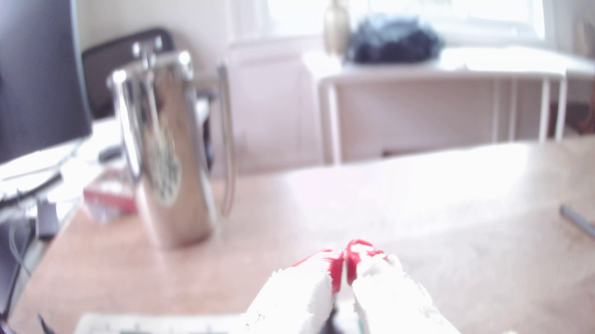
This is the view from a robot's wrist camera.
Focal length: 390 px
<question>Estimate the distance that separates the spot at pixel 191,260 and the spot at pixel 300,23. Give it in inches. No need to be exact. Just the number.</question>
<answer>63</answer>
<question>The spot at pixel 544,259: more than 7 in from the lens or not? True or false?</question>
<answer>true</answer>
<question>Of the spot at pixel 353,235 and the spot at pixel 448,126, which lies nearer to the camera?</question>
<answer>spot at pixel 353,235</answer>
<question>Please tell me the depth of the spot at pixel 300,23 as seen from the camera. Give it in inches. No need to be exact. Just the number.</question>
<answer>69</answer>
